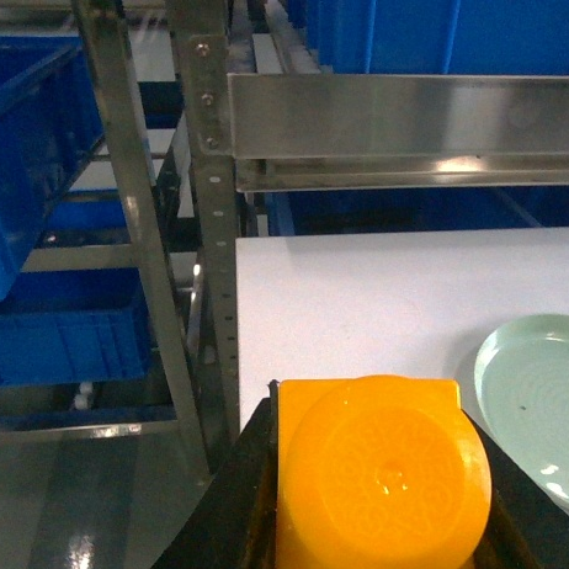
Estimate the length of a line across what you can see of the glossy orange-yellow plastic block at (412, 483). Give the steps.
True span ≈ 3.0 cm
Edges: (277, 483), (490, 483)
Span in pixels = 490 - 277 = 213 px
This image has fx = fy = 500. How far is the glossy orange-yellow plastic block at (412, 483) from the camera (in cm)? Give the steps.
Distance from the camera = focal length × true span / span in pixels = 500 × 3.0 / 213 = 7.0 cm
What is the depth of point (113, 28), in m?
0.453
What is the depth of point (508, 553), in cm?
7.5
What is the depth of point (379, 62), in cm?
39.2
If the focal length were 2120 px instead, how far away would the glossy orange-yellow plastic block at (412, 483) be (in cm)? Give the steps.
Distance from the camera = focal length × true span / span in pixels = 2120 × 3.0 / 213 = 29.9 cm
